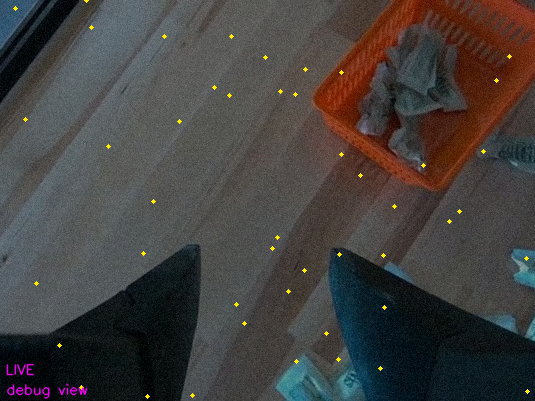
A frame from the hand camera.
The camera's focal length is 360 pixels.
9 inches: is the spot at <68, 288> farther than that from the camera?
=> Yes.
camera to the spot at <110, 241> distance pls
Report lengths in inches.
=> I'd say 13 inches.
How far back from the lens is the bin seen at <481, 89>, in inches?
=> I'd say 13 inches.
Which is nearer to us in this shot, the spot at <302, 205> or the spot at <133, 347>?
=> The spot at <133, 347> is nearer.
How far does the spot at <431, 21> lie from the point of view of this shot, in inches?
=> It's 13 inches away.
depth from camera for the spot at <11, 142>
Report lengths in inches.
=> I'd say 14 inches.
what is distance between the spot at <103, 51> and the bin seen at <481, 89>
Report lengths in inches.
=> Looks like 14 inches.
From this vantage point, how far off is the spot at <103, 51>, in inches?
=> It's roughly 14 inches from the lens.
